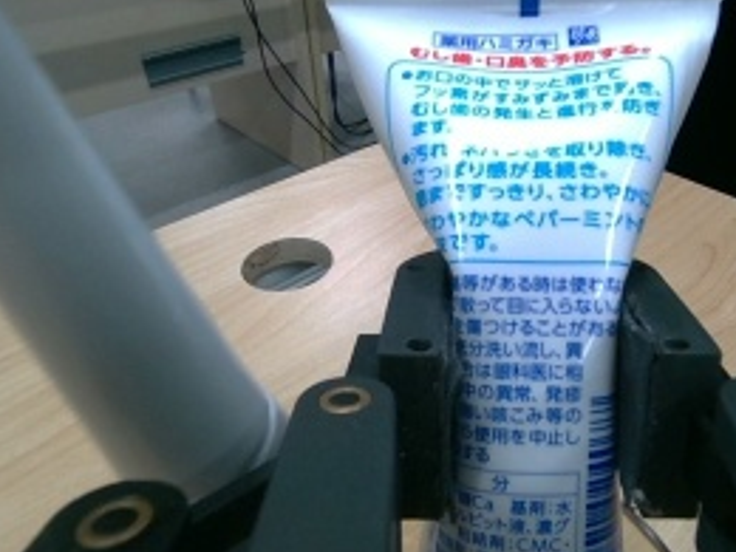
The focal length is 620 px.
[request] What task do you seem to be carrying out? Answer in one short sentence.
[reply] You seem to be gripping a tube of toothpaste over a table.
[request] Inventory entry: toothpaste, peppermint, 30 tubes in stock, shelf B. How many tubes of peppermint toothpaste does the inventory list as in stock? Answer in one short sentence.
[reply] The inventory lists 30 tubes in stock.
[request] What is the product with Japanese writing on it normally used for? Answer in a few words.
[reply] Cleaning teeth
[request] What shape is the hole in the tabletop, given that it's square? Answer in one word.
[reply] Round
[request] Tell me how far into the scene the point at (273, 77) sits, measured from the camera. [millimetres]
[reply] 1440 millimeters.
